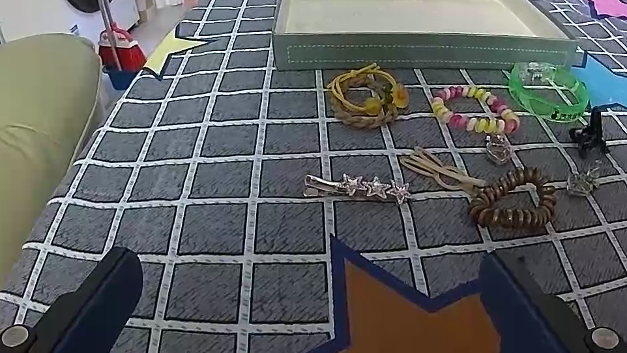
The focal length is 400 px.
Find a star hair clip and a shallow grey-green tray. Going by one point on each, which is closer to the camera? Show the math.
Star hair clip: pixel (316, 188), depth: about 23.4 cm
Shallow grey-green tray: pixel (352, 17), depth: about 42.8 cm
Compare the depths: 23.4 < 42.8
Closer to the camera: star hair clip
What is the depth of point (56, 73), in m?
0.535
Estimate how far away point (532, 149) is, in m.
0.252
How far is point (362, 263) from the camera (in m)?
0.195
